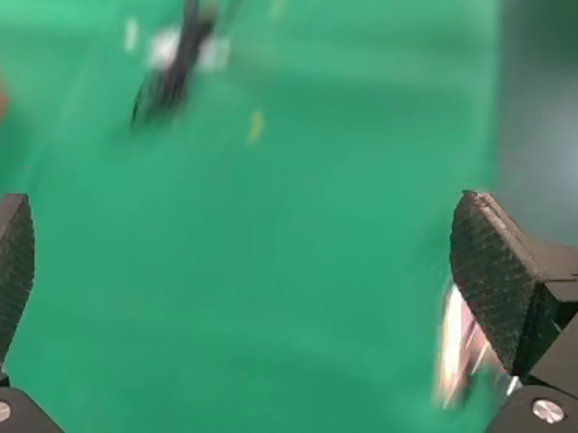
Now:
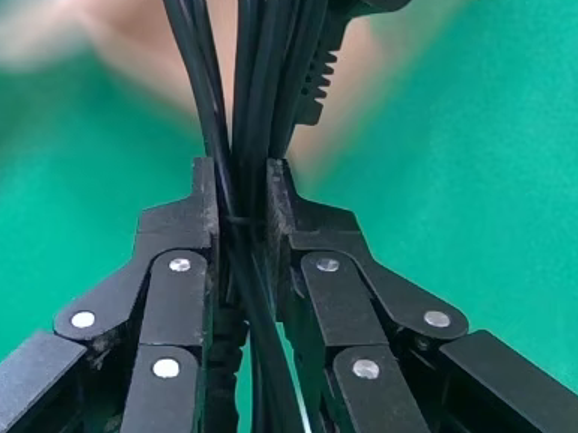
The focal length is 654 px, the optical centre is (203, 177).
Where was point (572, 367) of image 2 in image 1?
[82, 407]
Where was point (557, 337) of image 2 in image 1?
[68, 384]
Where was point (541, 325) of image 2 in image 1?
[54, 378]
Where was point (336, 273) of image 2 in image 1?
on the gripper
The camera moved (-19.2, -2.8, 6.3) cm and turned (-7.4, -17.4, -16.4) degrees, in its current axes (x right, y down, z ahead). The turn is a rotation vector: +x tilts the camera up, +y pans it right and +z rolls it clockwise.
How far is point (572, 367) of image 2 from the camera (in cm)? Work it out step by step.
Match in image 1: (82, 407)
Lens distortion: small
Corrected for the turn = (82, 407) rotated by (7.4, 17.4, 16.4) degrees = (235, 299)
Shift in x = 235 − 572 = -337 px
Pixels from centre = 235 − 203 = 32 px
Depth = (focal length × move right − pixels from centre × move ahead) ÷ shift = (654 × (-19.2) − 32 × 6.3) ÷ (-337) = (-12556.8 − 201.6) ÷ (-337) = -12758.4 ÷ (-337) = 37.9 cm
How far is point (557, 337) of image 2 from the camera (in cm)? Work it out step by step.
Match in image 1: (68, 384)
Lens distortion: small
Corrected for the turn = (68, 384) rotated by (7.4, 17.4, 16.4) degrees = (229, 275)
Shift in x = 229 − 557 = -328 px
Pixels from centre = 229 − 203 = 26 px
Depth = (focal length × move right − pixels from centre × move ahead) ÷ shift = (654 × (-19.2) − 26 × 6.3) ÷ (-328) = (-12556.8 − 163.8) ÷ (-328) = -12720.6 ÷ (-328) = 38.8 cm
